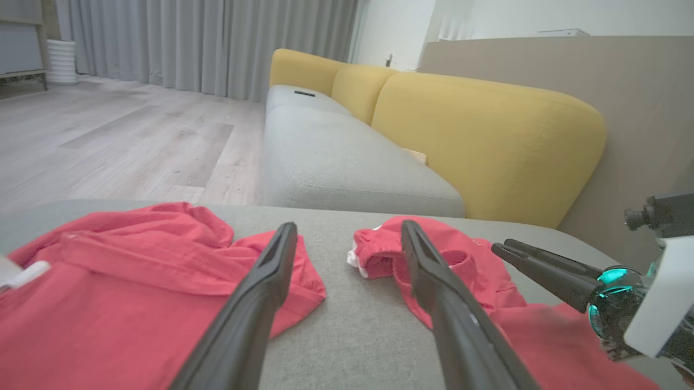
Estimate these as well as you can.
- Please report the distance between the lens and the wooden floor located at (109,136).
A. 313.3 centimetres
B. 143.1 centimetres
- B. 143.1 centimetres
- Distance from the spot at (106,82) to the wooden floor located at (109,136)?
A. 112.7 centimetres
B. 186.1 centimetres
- B. 186.1 centimetres
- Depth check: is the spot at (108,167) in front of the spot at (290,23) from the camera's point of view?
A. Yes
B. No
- A. Yes
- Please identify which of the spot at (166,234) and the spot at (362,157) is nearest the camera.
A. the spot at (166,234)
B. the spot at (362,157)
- A. the spot at (166,234)
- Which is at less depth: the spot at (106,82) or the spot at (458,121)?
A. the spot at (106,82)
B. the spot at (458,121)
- B. the spot at (458,121)
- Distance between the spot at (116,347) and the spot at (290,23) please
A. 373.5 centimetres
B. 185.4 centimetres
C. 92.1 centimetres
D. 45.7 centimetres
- A. 373.5 centimetres
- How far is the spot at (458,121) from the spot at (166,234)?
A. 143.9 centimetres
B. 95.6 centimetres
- B. 95.6 centimetres
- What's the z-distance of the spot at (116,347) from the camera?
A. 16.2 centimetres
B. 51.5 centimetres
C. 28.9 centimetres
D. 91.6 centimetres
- A. 16.2 centimetres
